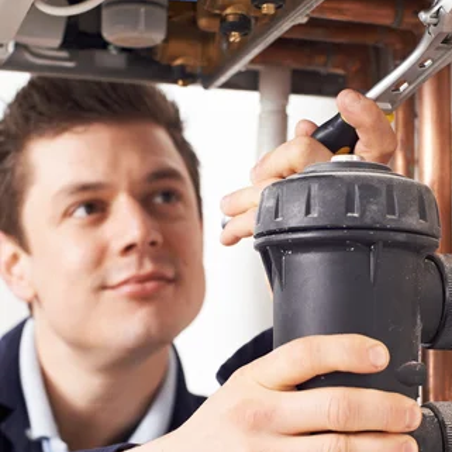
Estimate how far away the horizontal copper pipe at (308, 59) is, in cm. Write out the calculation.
Endpoints: (269, 47), (377, 76)
Physical size ~ 11.5 cm
Size in pixels = sqrt((377 - 269)**2 + (76 - 47)**2) = 112 px
Focal length ~ 940 px
Distance from the camera = focal length * physical size / size in pixels = 940 * 11.5 / 112 = 96.5 cm
